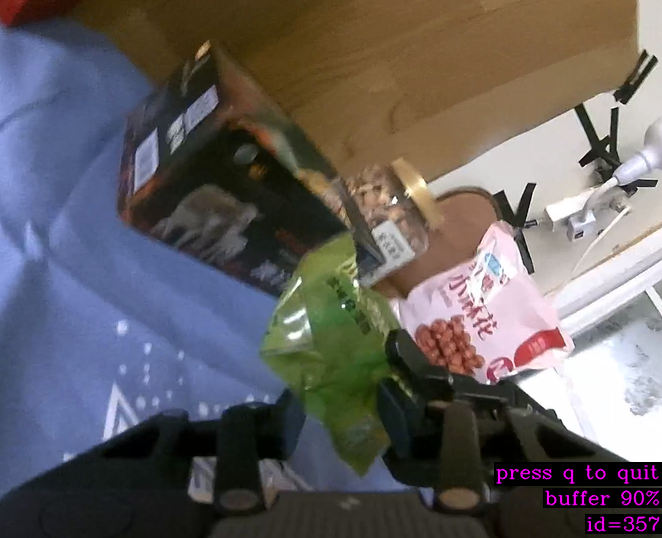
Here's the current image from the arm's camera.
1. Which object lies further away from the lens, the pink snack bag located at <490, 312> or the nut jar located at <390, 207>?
pink snack bag
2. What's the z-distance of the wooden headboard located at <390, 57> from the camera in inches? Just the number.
12.8
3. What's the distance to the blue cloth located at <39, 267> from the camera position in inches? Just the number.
4.3
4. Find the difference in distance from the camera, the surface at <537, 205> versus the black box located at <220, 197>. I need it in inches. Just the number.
12.5
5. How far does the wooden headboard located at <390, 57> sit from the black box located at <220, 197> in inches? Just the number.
9.9
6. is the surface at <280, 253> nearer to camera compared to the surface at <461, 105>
yep
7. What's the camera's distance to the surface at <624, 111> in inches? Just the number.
15.6
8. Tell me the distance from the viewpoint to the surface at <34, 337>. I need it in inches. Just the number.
3.8
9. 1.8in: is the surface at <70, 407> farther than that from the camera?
yep
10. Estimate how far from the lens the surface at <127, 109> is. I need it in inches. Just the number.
8.3
